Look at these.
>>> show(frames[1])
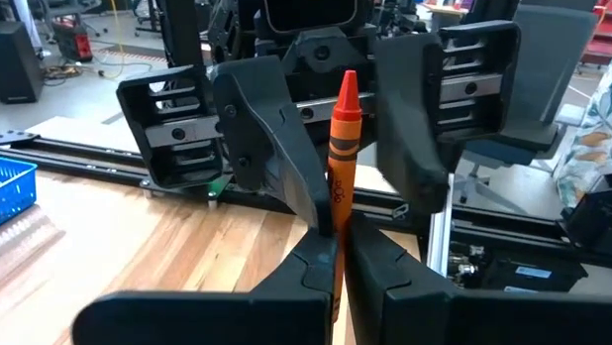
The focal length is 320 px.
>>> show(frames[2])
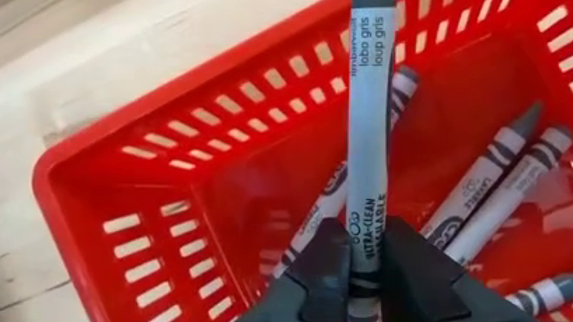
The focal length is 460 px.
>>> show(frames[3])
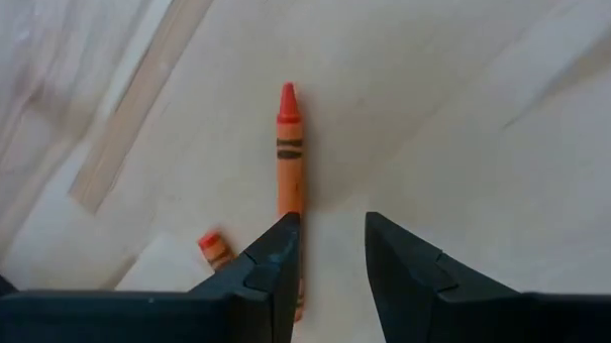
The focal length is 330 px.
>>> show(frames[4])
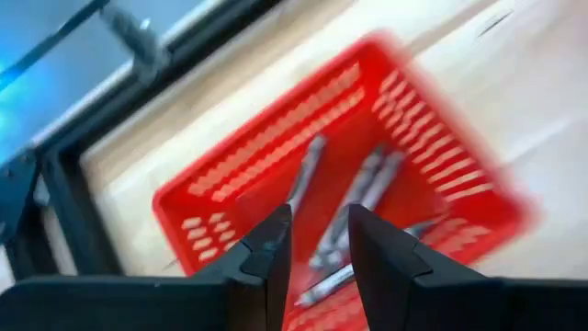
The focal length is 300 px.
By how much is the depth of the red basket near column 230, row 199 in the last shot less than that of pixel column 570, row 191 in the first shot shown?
183.5 cm
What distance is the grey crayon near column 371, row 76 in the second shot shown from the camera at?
8.2 cm
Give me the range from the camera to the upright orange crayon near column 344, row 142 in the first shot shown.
8.8 cm
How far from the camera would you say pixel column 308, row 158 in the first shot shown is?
9.4 cm
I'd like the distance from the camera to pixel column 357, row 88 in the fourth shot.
17.5 cm
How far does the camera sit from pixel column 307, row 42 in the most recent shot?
21.6 cm
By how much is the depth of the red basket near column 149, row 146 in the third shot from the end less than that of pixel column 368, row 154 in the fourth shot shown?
7.1 cm
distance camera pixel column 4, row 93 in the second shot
18.0 cm
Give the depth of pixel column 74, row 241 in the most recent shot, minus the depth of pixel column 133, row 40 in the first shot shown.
-458.5 cm
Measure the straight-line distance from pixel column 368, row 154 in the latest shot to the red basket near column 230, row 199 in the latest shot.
9.8 cm
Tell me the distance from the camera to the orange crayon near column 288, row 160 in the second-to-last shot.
11.0 cm
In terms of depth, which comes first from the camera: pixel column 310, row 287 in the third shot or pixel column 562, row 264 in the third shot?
pixel column 562, row 264 in the third shot
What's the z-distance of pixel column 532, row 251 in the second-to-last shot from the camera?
10.6 cm
